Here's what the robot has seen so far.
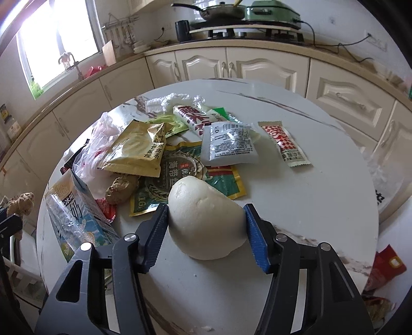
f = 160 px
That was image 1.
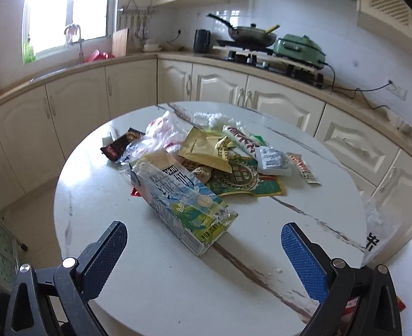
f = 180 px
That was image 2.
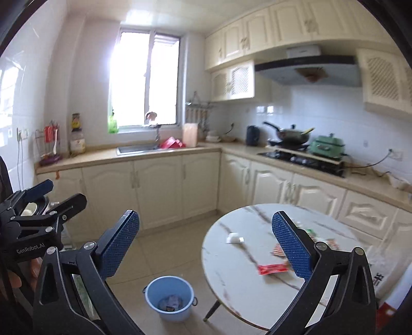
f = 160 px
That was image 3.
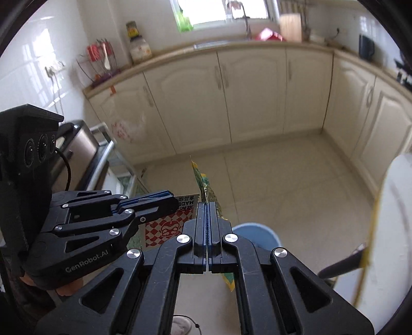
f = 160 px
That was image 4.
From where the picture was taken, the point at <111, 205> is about 136 mm away.
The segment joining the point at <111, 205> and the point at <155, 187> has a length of 1075 mm.
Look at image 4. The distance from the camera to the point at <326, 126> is 1061 mm.
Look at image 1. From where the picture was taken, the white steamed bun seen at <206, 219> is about 94 mm away.
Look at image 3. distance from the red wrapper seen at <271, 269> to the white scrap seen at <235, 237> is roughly 165 mm
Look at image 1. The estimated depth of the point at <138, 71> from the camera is 1107 mm.
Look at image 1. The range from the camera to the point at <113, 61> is 1014 mm.
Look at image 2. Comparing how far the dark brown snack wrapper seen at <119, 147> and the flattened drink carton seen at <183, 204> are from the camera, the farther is the dark brown snack wrapper.
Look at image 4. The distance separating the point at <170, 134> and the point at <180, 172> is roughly 303 mm.
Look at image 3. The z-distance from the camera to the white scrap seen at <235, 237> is 451 mm.
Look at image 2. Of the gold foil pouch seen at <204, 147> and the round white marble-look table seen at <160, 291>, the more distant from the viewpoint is the gold foil pouch.
